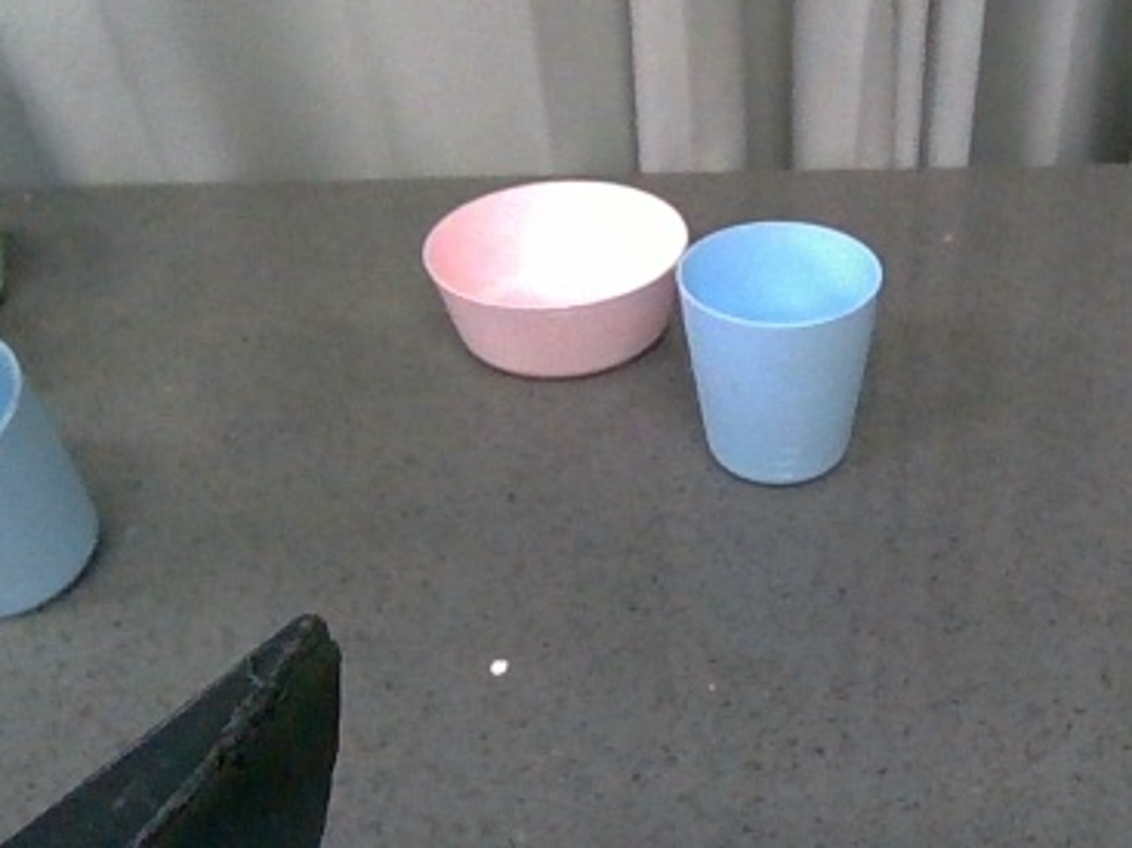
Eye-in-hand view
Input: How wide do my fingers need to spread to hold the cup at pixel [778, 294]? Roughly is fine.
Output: 6 centimetres
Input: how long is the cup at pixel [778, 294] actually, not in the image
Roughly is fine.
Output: Around 10 centimetres, longest side.
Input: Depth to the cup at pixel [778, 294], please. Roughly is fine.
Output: Close to 50 centimetres.
